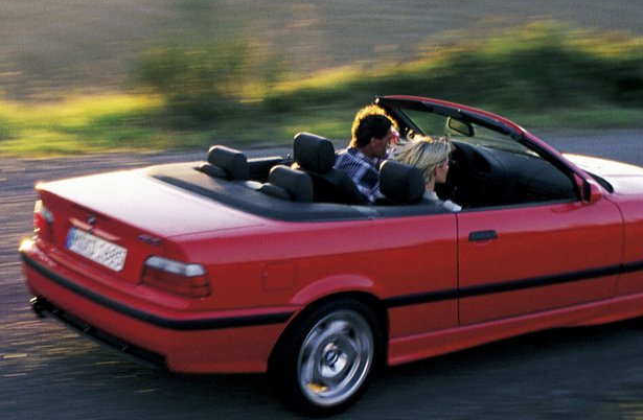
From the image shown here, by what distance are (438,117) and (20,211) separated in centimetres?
440

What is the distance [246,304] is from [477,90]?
1196 centimetres

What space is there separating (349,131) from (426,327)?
819 cm

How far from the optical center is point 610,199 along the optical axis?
19.8 feet

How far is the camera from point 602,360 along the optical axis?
607 centimetres

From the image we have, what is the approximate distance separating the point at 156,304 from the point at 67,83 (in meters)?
21.0

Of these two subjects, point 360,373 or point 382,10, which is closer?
point 360,373

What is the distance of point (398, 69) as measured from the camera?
16579mm

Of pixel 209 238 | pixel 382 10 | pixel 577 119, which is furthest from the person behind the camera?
pixel 382 10

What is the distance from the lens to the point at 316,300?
4980 mm

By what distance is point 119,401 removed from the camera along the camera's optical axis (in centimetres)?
534

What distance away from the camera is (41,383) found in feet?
18.1

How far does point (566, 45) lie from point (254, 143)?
21.6 ft

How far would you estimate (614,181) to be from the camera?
6.34 meters

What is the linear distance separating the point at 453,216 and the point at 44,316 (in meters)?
2.07

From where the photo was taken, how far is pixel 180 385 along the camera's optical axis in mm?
5596

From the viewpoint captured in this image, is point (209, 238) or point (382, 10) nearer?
point (209, 238)

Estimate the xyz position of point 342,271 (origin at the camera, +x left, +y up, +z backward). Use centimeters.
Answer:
(-9, -27, -503)

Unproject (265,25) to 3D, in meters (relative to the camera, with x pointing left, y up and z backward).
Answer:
(0.76, 2.49, -15.34)

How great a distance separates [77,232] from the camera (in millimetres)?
5365

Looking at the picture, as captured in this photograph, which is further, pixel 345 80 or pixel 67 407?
pixel 345 80

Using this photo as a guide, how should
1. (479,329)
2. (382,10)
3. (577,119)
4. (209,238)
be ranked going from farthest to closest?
(382,10) → (577,119) → (479,329) → (209,238)

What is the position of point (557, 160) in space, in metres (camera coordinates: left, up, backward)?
(-1.23, 0.26, -5.86)
